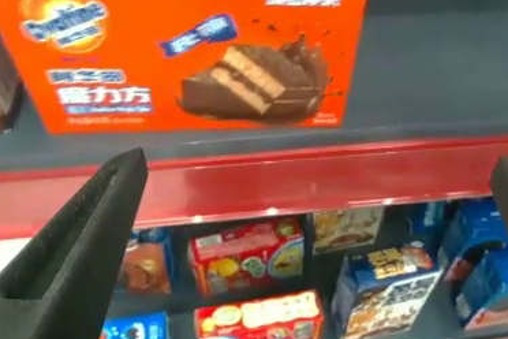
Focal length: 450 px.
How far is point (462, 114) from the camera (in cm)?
25.9
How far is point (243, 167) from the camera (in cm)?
23.1
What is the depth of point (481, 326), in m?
0.583
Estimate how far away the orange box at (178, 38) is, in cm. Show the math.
Actual size ≈ 15.8 cm
Edge pixels: (3, 38), (358, 38)
Size in pixels = 358 - 3 = 355 px
Depth = focal length × actual size / size in pixels = 450 × 15.8 / 355 = 20.0 cm
